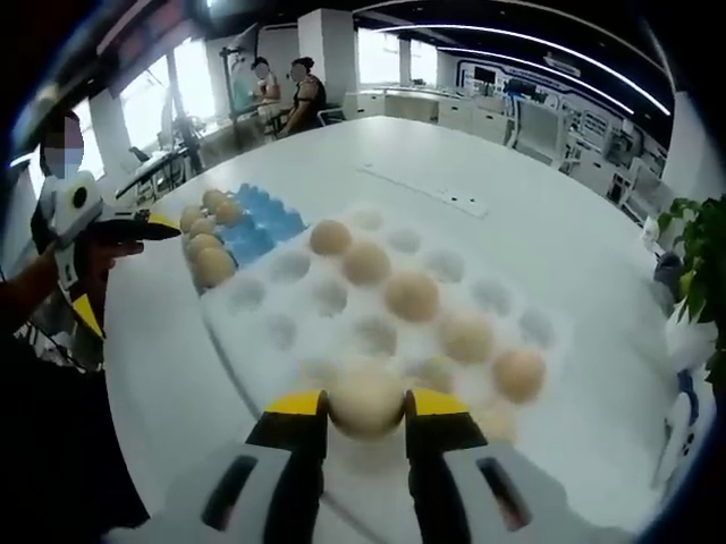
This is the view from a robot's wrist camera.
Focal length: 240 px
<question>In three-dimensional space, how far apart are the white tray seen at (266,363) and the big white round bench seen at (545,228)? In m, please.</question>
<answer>0.437m</answer>
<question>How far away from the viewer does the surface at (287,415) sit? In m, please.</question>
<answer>0.075m</answer>
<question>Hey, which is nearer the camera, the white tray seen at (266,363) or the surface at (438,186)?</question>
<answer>The white tray seen at (266,363)</answer>
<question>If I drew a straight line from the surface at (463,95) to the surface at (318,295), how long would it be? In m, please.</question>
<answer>6.100m</answer>
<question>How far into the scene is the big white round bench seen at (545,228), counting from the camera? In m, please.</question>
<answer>0.317m</answer>
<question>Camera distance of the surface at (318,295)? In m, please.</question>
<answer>0.200m</answer>
